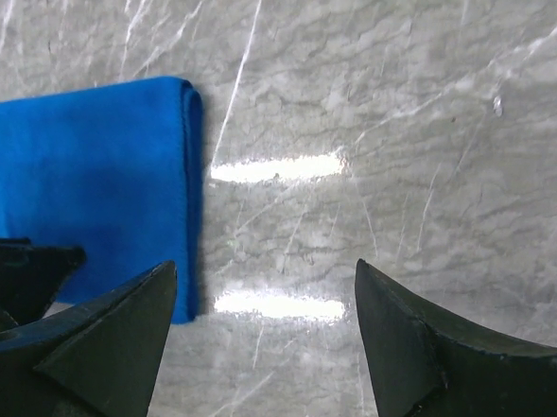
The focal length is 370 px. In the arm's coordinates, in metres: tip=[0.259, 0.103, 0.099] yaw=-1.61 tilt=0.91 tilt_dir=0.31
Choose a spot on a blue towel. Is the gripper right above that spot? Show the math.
Blue towel: at (94, 169)
Where the gripper would land: (329, 249)
Gap right in the picture ≈ -0.183 m
Gap up in the picture ≈ 0.058 m
Picture right, in the arm's axes = (cos(yaw), sin(yaw)) = (cos(-1.61), sin(-1.61)) = (-0.039, -0.999)
Picture up, in the arm's axes = (-sin(yaw), cos(yaw)) = (0.999, -0.039)
Move = gap right × picture right + gap up × picture up = -0.183 × (-0.039, -0.999) + 0.058 × (0.999, -0.039) = (0.065, 0.181) m
New position = tip + move = (0.259, 0.103) + (0.065, 0.181) = (0.324, 0.284) m
Length of the move = √(0.065² + 0.181²) = 0.192 m
Lined up (within 0.02 m)? 0.192 ≥ 0.02, so no
